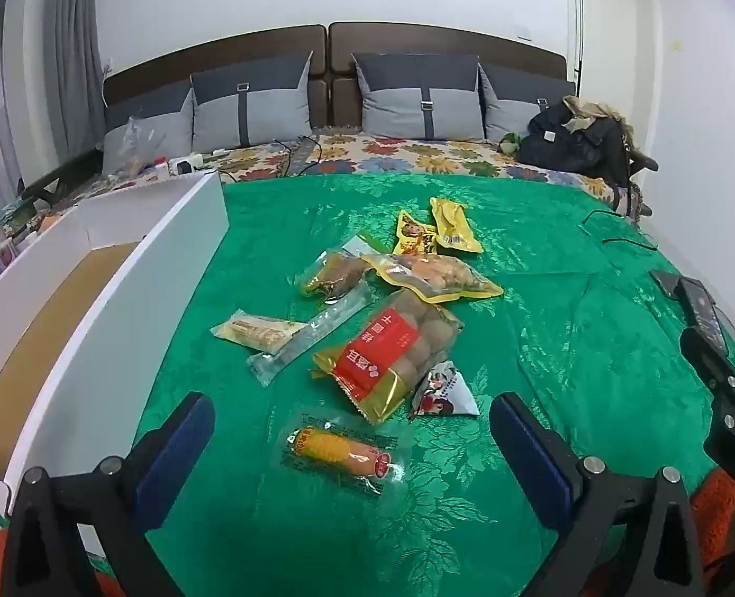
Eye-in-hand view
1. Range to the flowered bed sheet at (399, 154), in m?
about 1.053 m
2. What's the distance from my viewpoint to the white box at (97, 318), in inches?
about 7.1 in
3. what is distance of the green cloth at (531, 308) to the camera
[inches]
about 13.2 in
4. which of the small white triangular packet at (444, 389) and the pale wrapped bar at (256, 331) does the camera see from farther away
the pale wrapped bar
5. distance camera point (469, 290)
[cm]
about 32.6 cm
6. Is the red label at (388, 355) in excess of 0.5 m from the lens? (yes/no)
no
